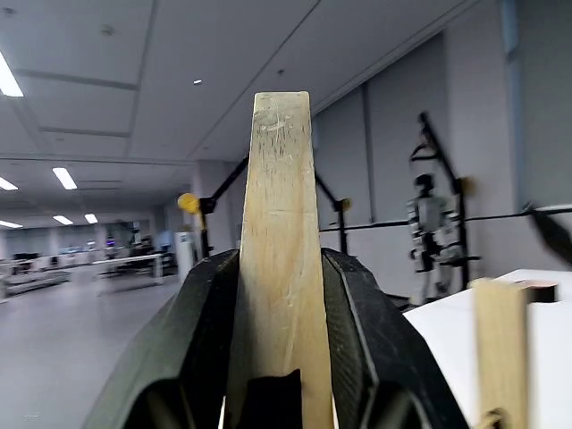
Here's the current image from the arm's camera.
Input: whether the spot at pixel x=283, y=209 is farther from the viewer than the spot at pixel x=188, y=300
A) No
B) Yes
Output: B
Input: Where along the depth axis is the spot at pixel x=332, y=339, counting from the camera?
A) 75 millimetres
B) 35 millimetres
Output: A
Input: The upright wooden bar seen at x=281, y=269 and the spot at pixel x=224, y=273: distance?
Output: 19 millimetres.
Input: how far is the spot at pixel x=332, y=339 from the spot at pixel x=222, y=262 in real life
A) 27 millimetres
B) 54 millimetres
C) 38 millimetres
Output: C
